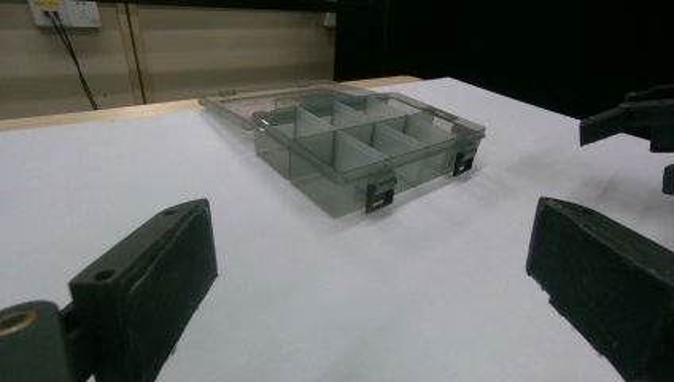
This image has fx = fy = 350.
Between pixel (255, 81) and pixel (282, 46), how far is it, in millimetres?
222 mm
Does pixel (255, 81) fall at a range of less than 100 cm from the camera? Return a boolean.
false
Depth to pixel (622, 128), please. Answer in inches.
12 in
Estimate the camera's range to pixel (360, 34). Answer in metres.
1.51 m
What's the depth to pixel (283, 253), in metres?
0.22 m
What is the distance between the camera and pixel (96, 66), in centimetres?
123 cm
